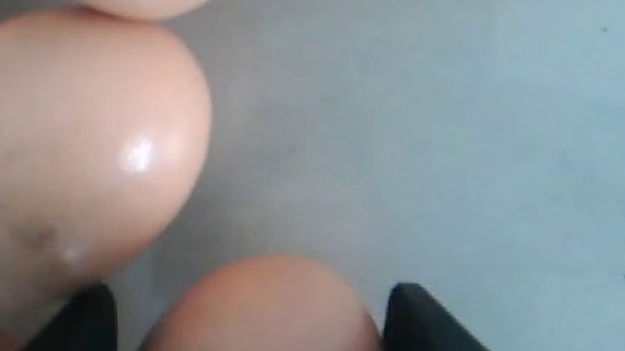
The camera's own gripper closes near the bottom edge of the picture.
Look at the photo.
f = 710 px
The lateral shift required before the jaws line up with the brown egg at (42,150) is 2.6 centimeters to the left.
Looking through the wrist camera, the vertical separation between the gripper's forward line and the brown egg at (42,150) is 4.0 centimeters up.
